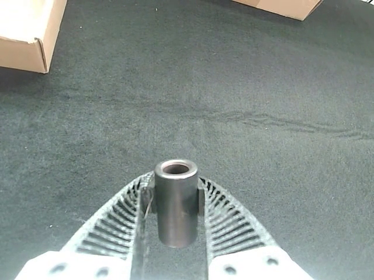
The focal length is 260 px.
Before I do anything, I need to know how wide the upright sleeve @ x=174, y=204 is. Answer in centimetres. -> 1.9
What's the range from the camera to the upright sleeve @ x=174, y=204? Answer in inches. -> 4.6
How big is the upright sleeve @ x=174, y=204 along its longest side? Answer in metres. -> 0.042
